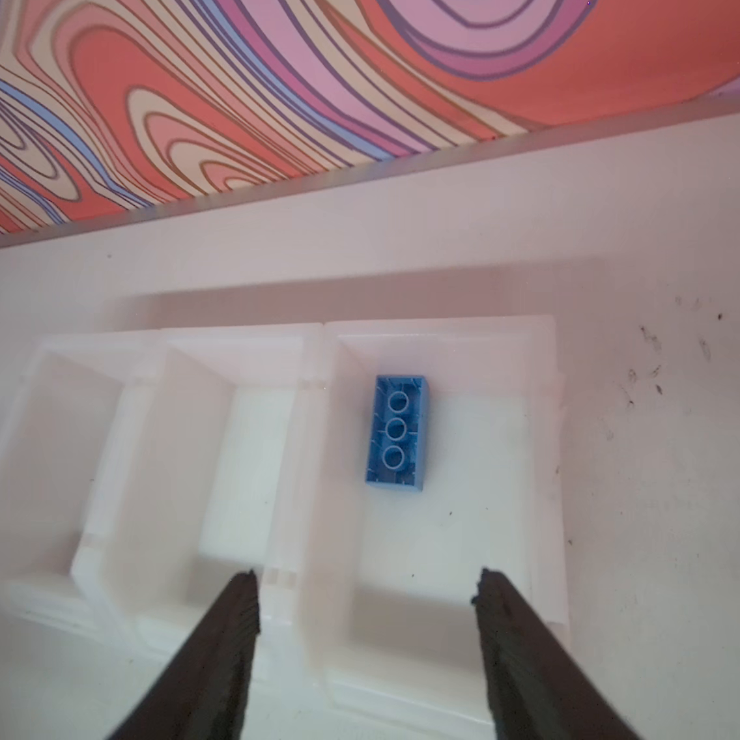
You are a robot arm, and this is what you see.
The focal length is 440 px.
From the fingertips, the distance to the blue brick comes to 186 millimeters.
